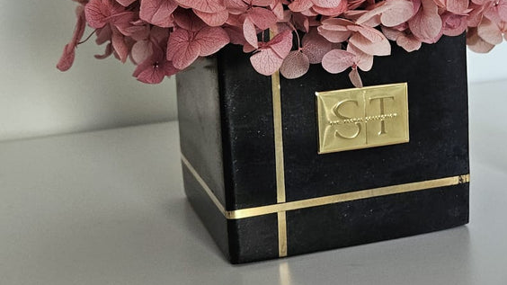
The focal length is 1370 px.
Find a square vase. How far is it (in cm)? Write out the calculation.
Location: (324, 151)
Opposite edges: (184, 164), (467, 138)
Size in pixels = sqrt((467 - 184)^2 + (164 - 138)^2) = 284 px
Actual size: about 12.4 cm
Depth = focal length * actual size / size in pixels = 1370 * 12.4 / 284 = 59.8 cm
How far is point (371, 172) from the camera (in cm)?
60.0
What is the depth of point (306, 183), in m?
0.591
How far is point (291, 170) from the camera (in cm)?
58.7
